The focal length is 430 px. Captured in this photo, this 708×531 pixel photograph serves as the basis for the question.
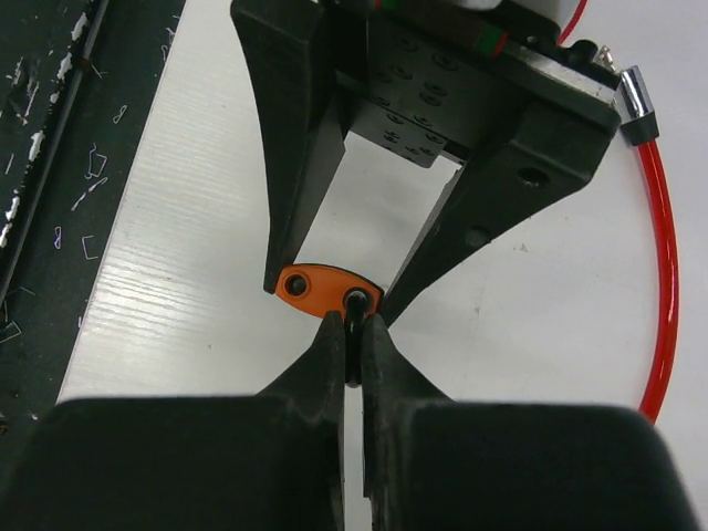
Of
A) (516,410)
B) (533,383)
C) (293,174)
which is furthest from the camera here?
(533,383)

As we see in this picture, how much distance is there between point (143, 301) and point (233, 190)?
8.1 centimetres

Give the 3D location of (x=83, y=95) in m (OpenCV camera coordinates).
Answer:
(-0.158, -0.101, 0.246)

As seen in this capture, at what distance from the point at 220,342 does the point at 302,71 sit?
0.18 m

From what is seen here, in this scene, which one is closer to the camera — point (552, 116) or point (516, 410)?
point (516, 410)

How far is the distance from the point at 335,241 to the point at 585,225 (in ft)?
0.68

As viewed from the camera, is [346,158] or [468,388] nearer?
[346,158]

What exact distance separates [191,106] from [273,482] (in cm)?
26.1

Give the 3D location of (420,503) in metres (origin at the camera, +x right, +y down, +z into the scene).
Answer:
(0.004, 0.017, 0.031)

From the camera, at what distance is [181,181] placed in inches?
9.75

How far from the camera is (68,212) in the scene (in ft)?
0.80

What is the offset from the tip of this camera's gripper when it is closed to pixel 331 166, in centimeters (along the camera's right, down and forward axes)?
(-1.0, -5.9, 1.7)

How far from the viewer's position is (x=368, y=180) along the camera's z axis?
28.4cm

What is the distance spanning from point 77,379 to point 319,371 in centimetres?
19.7

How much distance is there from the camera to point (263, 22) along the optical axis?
0.10 meters

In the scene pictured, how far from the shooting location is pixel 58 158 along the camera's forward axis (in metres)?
0.24

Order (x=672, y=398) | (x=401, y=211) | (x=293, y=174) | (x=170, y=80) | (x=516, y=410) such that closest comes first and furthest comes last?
(x=516, y=410) < (x=293, y=174) < (x=170, y=80) < (x=401, y=211) < (x=672, y=398)

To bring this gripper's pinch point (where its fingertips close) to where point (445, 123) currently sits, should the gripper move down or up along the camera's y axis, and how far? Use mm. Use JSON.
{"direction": "up", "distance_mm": 62}

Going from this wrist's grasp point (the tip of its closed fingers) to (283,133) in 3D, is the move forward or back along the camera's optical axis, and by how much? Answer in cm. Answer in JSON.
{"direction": "back", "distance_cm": 2.1}

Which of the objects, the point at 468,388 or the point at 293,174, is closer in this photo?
the point at 293,174

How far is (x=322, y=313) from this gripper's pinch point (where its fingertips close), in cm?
2.7

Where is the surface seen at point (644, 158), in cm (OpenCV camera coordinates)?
(23.7, -9.3, 35.4)

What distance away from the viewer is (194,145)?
0.823 ft

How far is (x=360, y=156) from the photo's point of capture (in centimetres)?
28.3

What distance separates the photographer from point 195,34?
0.25m

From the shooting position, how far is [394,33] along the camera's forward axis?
96 mm

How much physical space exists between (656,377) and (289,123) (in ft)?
1.23
